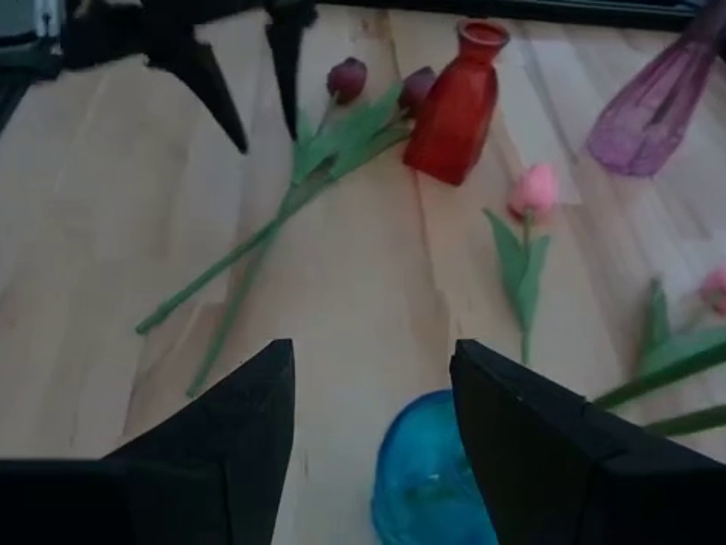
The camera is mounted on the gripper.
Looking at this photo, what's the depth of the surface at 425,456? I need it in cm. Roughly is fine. 18 centimeters
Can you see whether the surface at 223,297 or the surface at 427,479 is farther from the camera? The surface at 223,297
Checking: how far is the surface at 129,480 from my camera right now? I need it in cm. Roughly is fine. 3 centimeters
